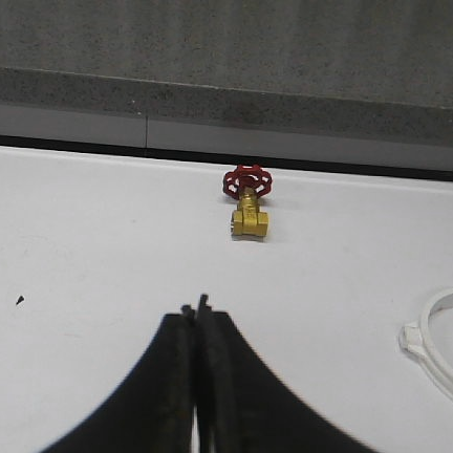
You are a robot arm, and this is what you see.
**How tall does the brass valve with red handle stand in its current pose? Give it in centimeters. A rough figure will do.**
4 centimetres

